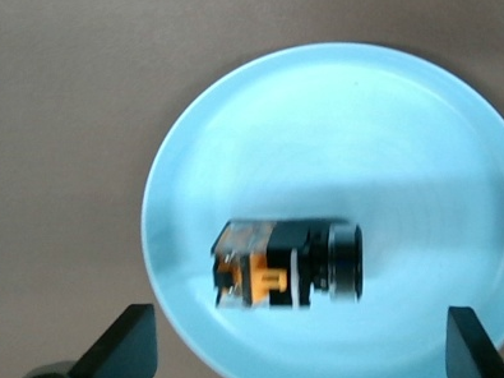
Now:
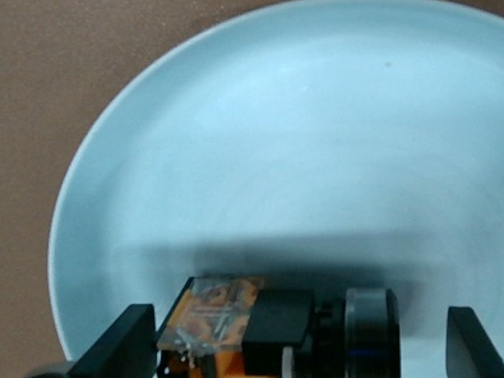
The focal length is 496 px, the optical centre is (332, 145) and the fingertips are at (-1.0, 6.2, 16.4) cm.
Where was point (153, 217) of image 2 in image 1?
[207, 179]
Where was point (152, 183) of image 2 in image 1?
[207, 156]
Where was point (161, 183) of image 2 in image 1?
[213, 156]
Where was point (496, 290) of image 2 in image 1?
[427, 227]
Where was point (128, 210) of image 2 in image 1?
[191, 174]
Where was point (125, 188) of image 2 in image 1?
[190, 161]
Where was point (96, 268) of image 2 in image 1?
[168, 214]
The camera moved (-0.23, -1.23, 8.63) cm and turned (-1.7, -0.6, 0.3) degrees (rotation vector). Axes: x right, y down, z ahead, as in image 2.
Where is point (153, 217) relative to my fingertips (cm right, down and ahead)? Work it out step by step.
In image 1: (207, 179)
Lens distortion: small
With the camera's turn undone = (207, 179) rotated by (1.7, 0.6, -0.3) degrees = (213, 165)
Disparity in x = 213 − 153 = 60 px
Pixels from centre = 213 − 332 = -119 px
Depth = (focal length × move right − pixels from centre × move ahead) ÷ disparity = (496 × (-0.23) − (-119) × 8.63) ÷ 60 = (-114.08 − (-1026.97)) ÷ 60 = 912.89 ÷ 60 = 15.2 cm
Right of the camera = (x − centre x) × depth ÷ focal length = (153 − 332) × 15.2 ÷ 496 = -5.5 cm
Down from the camera = (y − centre y) × depth ÷ focal length = (217 − 145) × 15.2 ÷ 496 = 2.2 cm
From the fingertips = (right, down, depth) − fingertips = (-5.5, 2.2, 15.2) − (-1.0, 6.2, 16.4) = (-4.5, -4.0, -1.2) cm
Would closing now pinch that exact spot? no
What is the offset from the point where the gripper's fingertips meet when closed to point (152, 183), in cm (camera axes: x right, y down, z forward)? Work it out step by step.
In image 1: (207, 156)
Lens distortion: small
With the camera's turn undone = (207, 156) rotated by (1.7, 0.6, -0.3) degrees = (213, 142)
Disparity in x = 213 − 152 = 61 px
Pixels from centre = 213 − 332 = -119 px
Depth = (focal length × move right − pixels from centre × move ahead) ÷ disparity = (496 × (-0.23) − (-119) × 8.63) ÷ 61 = (-114.08 − (-1026.97)) ÷ 61 = 912.89 ÷ 61 = 15.0 cm
Right of the camera = (x − centre x) × depth ÷ focal length = (152 − 332) × 15.0 ÷ 496 = -5.4 cm
Down from the camera = (y − centre y) × depth ÷ focal length = (183 − 145) × 15.0 ÷ 496 = 1.1 cm
From the fingertips = (right, down, depth) − fingertips = (-5.4, 1.1, 15.0) − (-1.0, 6.2, 16.4) = (-4.4, -5.1, -1.4) cm
Would closing now pinch that exact spot? no
